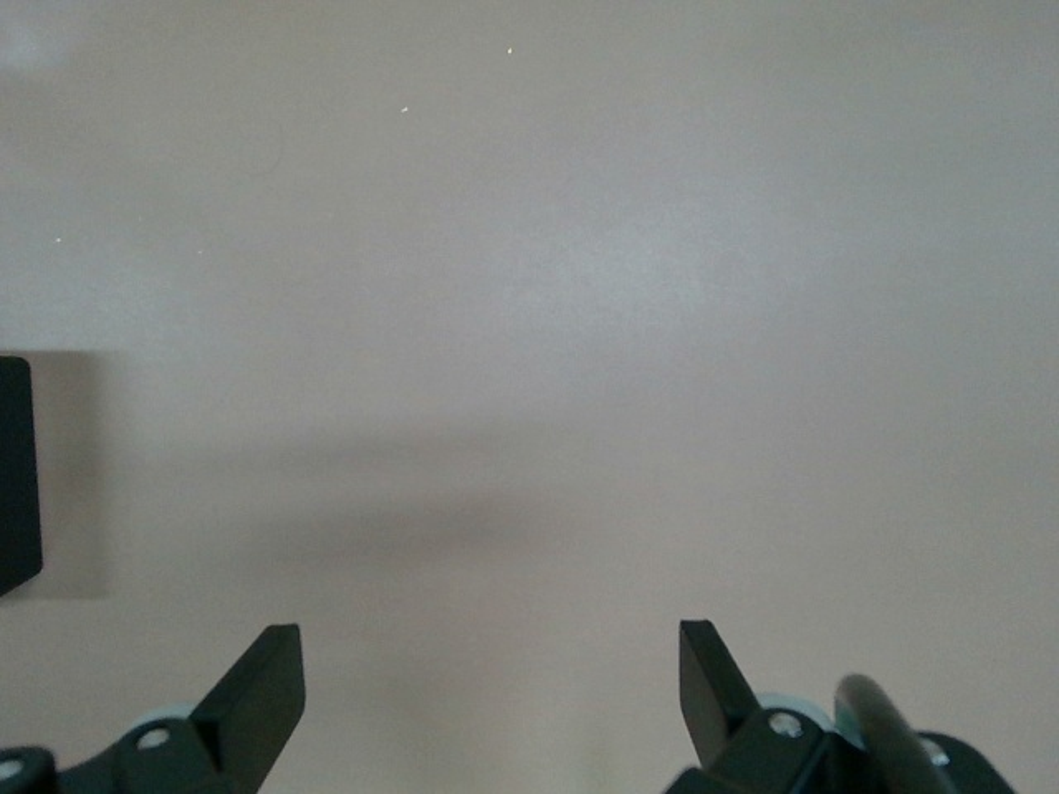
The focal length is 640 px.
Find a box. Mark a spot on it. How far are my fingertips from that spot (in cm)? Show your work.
Where the fingertips would meet: pixel (491, 632), depth ≈ 16.4 cm
Box: pixel (12, 473), depth ≈ 60.1 cm
Forward = object depth - fingertip depth = 60.1 - 16.4 = 43.7 cm
Right of the fingertips ≈ -48.3 cm
Down from the fingertips ≈ 1.1 cm
Straight-line distance = sqrt(forward^2 + right^2 + down^2) = sqrt(43.7^2 + (-48.3)^2 + 1.1^2) = 65.1 cm
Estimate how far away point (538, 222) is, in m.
0.613
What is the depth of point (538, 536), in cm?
64.5
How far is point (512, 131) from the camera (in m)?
0.605
